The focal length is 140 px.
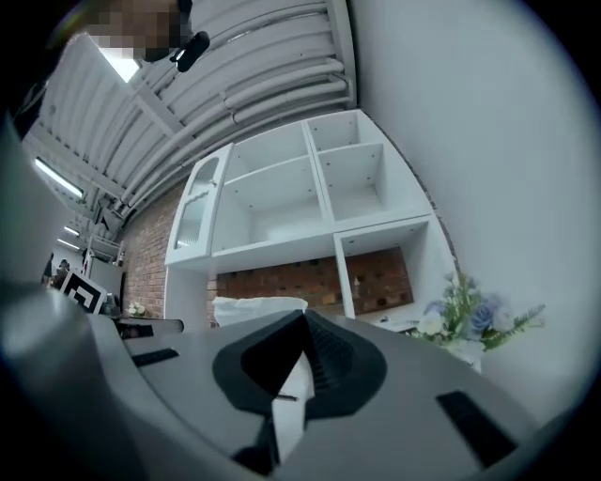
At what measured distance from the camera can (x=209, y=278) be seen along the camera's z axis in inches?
29.47

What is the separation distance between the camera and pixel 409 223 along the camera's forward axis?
1.022ft

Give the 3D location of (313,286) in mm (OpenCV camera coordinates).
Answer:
(45, 192, 603)

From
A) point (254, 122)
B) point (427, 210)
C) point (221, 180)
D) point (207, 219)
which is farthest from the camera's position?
point (254, 122)

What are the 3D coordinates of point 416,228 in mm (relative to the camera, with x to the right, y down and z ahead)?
(324, -38, 340)

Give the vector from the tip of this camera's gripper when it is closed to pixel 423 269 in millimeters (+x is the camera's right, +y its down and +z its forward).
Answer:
(377, 29, 245)

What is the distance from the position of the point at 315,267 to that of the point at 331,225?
30.9cm

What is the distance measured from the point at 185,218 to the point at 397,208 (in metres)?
0.867

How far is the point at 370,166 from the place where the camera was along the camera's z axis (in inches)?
20.31

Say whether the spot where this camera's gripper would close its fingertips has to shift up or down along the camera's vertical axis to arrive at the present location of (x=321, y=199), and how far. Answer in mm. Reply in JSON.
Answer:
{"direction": "up", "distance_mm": 175}

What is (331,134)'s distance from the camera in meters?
0.631

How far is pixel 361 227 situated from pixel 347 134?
24.38 inches

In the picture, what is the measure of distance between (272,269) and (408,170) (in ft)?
2.204

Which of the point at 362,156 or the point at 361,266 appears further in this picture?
the point at 361,266

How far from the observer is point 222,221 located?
50.5cm

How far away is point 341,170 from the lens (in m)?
0.530

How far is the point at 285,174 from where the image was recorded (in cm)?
52.9

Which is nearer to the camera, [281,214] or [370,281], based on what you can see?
[370,281]

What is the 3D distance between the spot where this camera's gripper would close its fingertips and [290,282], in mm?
543

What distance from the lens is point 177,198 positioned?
3.937 ft

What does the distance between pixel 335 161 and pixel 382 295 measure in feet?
1.850

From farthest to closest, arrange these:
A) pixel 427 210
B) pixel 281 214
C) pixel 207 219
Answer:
pixel 281 214
pixel 207 219
pixel 427 210

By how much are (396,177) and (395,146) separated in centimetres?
64.0

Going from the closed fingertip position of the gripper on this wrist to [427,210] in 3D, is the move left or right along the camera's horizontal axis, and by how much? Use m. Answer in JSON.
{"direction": "right", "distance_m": 0.343}

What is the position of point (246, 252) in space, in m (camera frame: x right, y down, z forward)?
(-0.172, 0.031, 0.414)

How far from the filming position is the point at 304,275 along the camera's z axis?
2.055 feet

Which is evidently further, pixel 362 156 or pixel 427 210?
pixel 362 156
